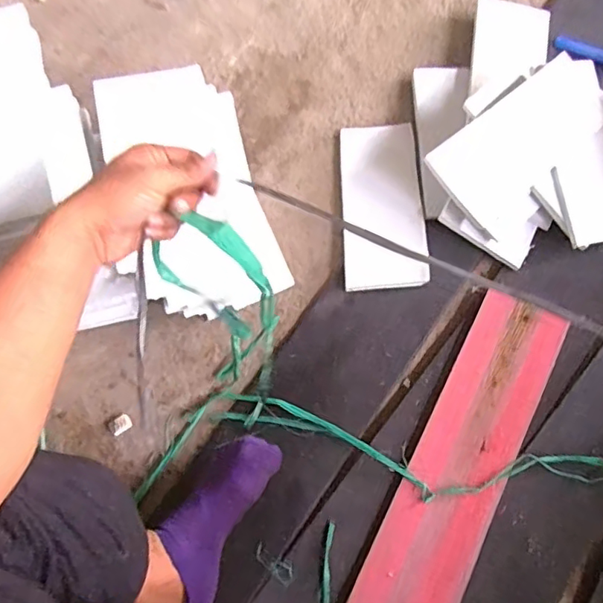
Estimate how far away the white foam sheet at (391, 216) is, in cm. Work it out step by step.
Opposite edges: (374, 126), (388, 289)
True size ≈ 25.4 cm
Size in pixels = √((388 − 374)² + (289 − 126)²) = 164 px
Focal length ≈ 550 px
Distance from the camera = focal length × true size ÷ size in pixels = 550 × 25.4 ÷ 164 = 85.2 cm
